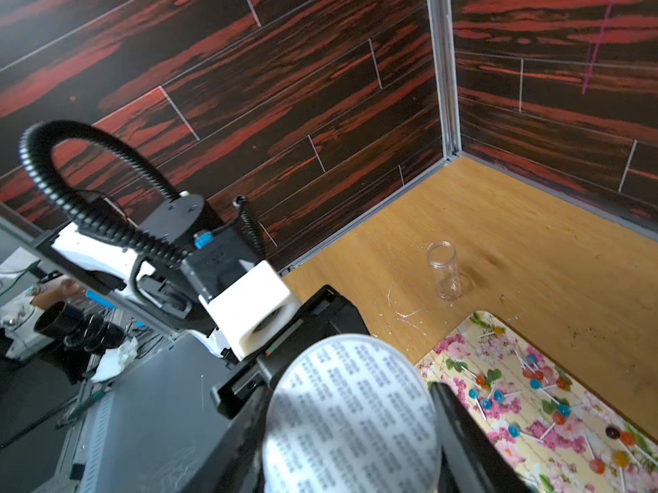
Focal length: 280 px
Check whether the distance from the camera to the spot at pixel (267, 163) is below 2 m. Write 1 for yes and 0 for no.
1
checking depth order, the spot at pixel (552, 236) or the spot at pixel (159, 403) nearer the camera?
spot at pixel (552, 236)
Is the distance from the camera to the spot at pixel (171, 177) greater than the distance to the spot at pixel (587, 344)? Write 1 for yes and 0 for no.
1
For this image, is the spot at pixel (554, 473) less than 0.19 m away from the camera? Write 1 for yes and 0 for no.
0
